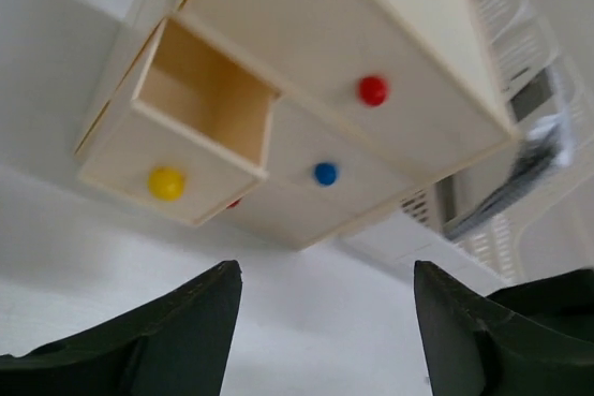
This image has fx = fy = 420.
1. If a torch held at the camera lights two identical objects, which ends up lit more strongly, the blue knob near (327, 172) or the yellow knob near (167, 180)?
The yellow knob
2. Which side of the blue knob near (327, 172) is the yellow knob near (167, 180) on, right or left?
Left
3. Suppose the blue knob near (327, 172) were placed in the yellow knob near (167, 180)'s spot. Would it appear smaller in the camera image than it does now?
No
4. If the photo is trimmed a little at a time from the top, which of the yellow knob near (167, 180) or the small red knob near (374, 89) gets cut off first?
The small red knob
